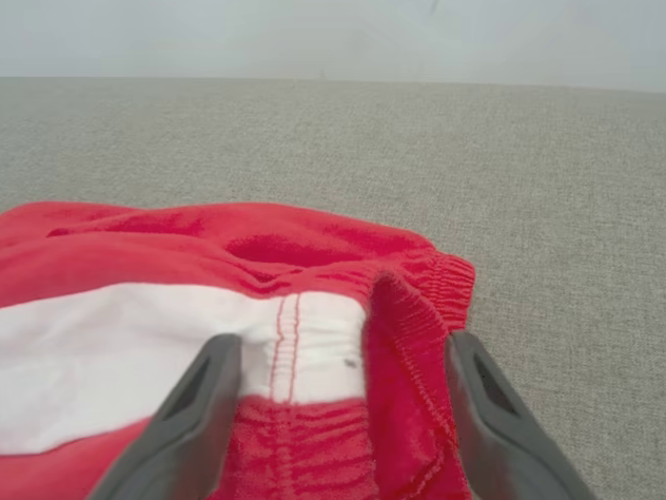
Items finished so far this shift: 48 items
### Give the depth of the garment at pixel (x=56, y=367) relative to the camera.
Roughly 12.6cm from the viewpoint.

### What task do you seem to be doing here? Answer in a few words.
Handling or folding a garment

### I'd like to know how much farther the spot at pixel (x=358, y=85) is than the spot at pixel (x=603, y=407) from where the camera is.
Close to 19.2cm.

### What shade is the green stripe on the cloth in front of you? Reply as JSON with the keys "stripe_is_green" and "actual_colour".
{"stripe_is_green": false, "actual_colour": "white"}

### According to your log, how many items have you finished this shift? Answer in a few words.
48 items

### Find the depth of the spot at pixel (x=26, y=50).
Somewhere near 65.4cm.

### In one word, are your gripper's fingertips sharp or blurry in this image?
Blurry

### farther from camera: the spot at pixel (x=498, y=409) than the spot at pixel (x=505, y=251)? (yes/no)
No.

